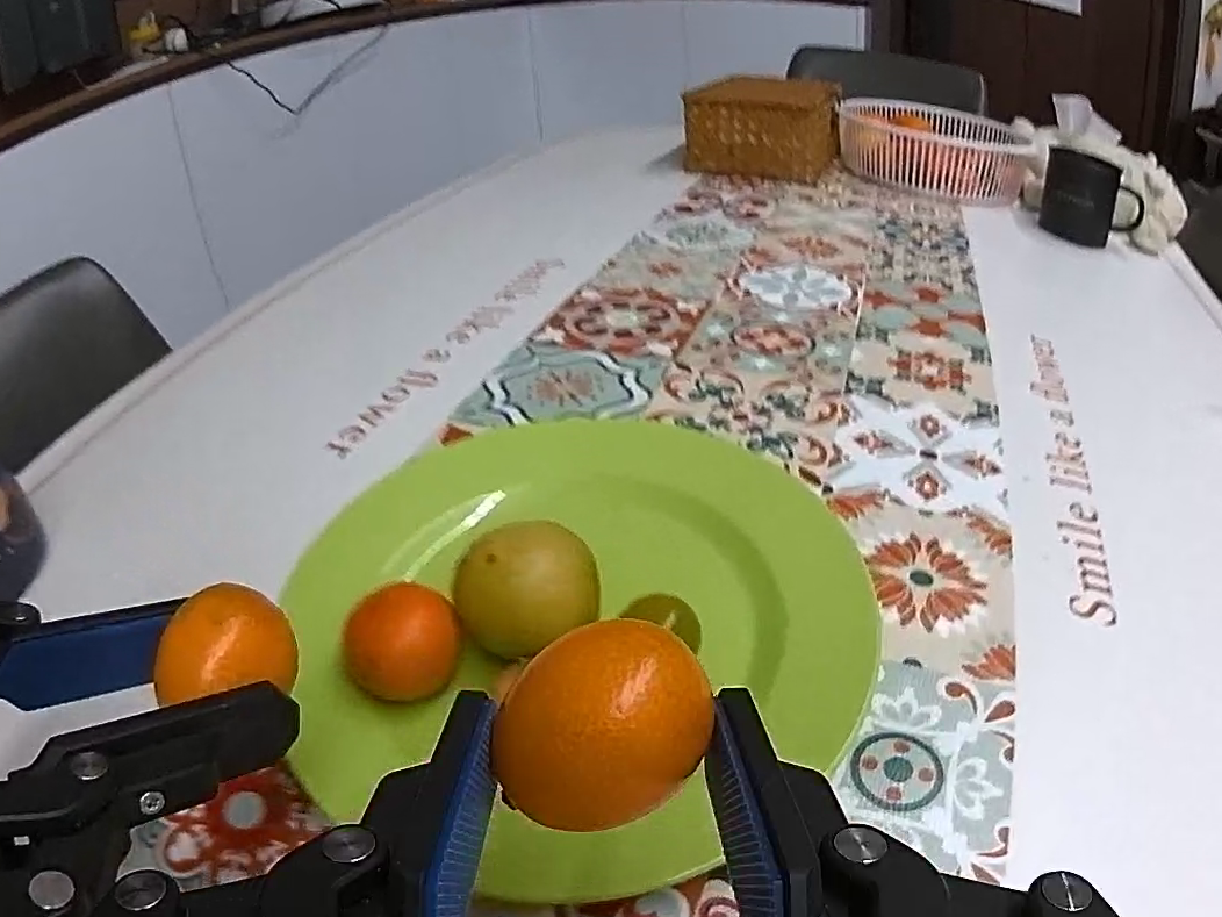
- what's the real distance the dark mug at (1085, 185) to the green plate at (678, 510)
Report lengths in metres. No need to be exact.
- ~0.63 metres
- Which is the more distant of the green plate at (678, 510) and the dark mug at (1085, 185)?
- the dark mug
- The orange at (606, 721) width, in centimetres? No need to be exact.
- ~4 centimetres
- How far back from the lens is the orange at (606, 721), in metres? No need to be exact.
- ~0.10 metres
